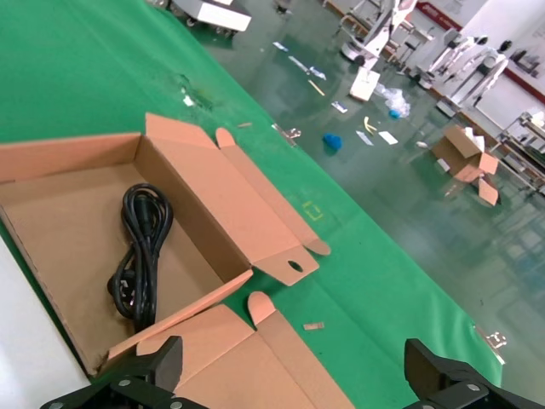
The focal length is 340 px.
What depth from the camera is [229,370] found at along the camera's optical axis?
0.329 metres

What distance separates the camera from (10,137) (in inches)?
15.53

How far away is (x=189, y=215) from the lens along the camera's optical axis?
0.431 m

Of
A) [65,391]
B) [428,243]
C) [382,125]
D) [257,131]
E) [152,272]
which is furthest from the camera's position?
[382,125]

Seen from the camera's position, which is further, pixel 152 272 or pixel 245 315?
pixel 245 315

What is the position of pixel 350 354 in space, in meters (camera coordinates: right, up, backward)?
(0.102, -0.198, -0.443)

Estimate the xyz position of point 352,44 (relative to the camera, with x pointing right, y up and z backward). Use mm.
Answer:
(1197, 2465, -5049)

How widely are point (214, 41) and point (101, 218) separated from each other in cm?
299.5

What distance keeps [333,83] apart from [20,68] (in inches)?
148.35

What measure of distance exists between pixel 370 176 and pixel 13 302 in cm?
275.8

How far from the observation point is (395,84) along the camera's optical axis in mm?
5303

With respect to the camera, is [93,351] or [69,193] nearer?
[93,351]

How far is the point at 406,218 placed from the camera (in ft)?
8.699

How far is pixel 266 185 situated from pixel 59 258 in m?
0.348

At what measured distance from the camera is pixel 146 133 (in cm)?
45.1

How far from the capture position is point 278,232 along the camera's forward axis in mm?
514

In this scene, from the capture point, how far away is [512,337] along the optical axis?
2270 mm

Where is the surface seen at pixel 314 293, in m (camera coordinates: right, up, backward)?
(0.059, -0.127, -0.487)

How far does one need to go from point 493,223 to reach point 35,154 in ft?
14.350

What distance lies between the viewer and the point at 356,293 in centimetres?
53.3

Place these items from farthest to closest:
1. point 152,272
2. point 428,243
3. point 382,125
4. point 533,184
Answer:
1. point 533,184
2. point 382,125
3. point 428,243
4. point 152,272

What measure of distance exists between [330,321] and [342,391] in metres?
0.091
